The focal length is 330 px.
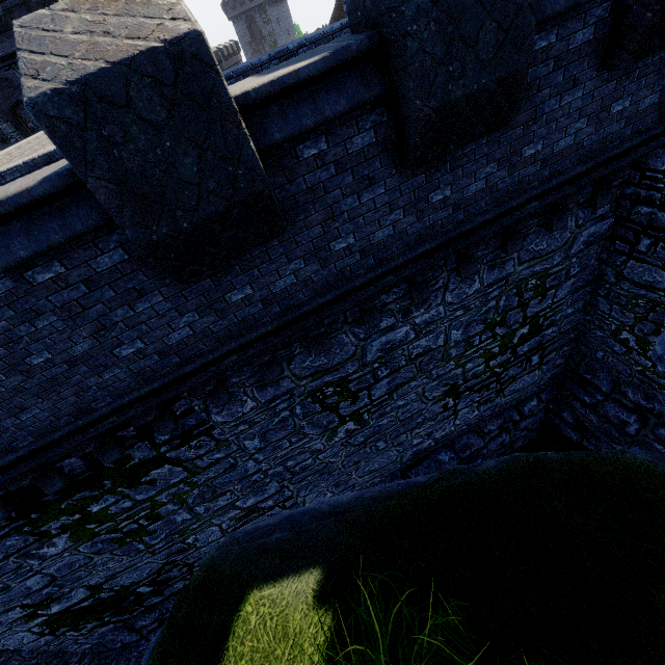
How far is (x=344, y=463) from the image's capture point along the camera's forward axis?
29.3 ft

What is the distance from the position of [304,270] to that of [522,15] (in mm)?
3313

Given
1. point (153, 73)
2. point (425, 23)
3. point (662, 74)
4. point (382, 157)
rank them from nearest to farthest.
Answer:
point (153, 73) < point (425, 23) < point (382, 157) < point (662, 74)

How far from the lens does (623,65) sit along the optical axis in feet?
13.5

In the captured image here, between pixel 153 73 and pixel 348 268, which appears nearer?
pixel 153 73

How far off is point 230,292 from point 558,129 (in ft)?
16.5

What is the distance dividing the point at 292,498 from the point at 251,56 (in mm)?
95056

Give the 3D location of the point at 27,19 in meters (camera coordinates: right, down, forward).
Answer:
(-2.55, -2.62, 2.78)

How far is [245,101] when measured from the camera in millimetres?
3166

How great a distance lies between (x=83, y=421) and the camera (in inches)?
177

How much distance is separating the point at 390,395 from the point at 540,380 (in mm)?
5786

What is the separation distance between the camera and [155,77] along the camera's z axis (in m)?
2.45

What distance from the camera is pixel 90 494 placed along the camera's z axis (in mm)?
6133

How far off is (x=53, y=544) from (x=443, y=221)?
9.35m

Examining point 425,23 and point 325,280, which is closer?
point 425,23

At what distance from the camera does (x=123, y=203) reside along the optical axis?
283cm

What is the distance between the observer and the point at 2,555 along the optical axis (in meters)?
6.22

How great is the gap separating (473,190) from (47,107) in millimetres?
4656

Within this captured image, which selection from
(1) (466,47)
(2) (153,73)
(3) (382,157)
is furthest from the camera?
(3) (382,157)

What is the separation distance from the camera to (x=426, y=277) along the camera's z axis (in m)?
5.53

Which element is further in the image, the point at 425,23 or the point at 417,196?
the point at 417,196

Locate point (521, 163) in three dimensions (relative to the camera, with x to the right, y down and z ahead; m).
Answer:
(2.68, -2.40, 4.72)

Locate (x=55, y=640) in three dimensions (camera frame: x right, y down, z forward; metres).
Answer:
(-7.34, 8.17, 8.81)
